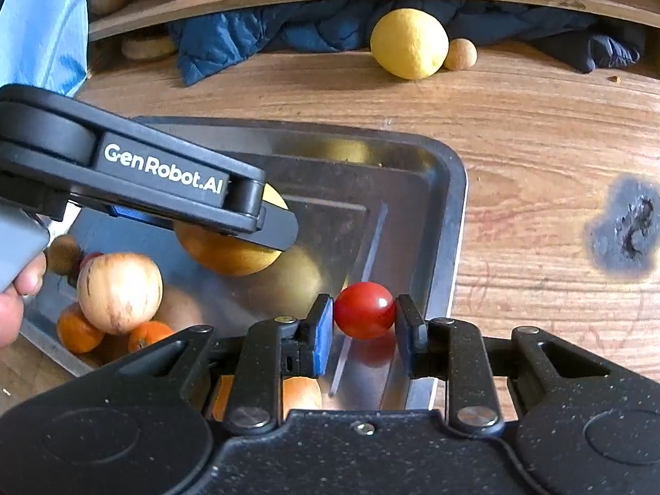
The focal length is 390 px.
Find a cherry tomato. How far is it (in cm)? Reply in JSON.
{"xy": [363, 307], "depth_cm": 13.2}
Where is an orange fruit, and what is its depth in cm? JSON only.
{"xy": [78, 335], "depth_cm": 16.2}
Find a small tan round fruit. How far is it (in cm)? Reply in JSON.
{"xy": [462, 56], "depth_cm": 28.0}
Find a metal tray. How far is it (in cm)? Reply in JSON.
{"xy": [378, 202], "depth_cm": 22.3}
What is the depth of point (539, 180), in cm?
22.0
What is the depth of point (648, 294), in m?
0.165
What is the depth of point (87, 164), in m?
0.076
